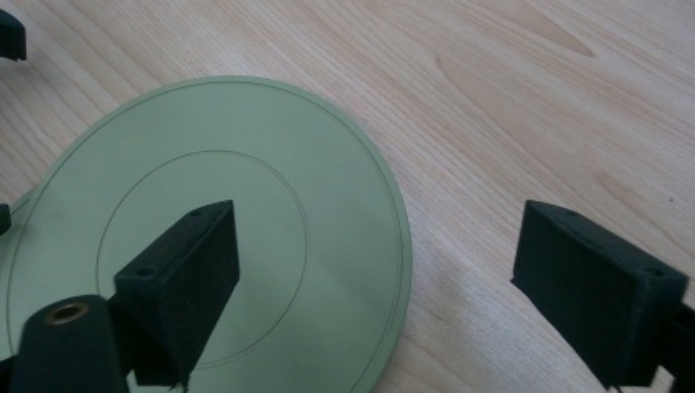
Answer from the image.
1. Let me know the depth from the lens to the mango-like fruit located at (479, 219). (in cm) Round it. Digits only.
No mango-like fruit visible
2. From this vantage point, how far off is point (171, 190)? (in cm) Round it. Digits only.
15
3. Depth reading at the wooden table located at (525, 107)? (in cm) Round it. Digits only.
17
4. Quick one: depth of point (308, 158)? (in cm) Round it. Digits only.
15
